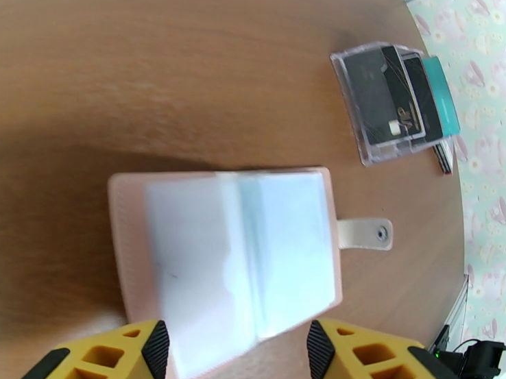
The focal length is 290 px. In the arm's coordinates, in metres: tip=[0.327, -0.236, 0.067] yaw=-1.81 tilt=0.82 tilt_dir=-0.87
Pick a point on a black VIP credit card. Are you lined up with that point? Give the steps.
Black VIP credit card: pixel (413, 64)
Going straight down, the gripper lands at: (191, 298)
Gap right in the picture ~ 0.195 m
Gap up in the picture ~ 0.185 m
Picture right, in the arm's axes = (cos(yaw), sin(yaw)) = (cos(-1.81), sin(-1.81)) = (-0.237, -0.972)
Picture up, in the arm's axes = (-sin(yaw), cos(yaw)) = (0.972, -0.237)
Move = gap right * picture right + gap up * picture up = 0.195 * (-0.237, -0.972) + 0.185 * (0.972, -0.237) = (0.134, -0.233) m
Target = tip + move = (0.327, -0.236) + (0.134, -0.233) = (0.461, -0.469) m
Distance to move = sqrt(0.134**2 + (-0.233)**2) = 0.269 m
Lined up (within 0.02 m)? 0.269 >= 0.02, so no
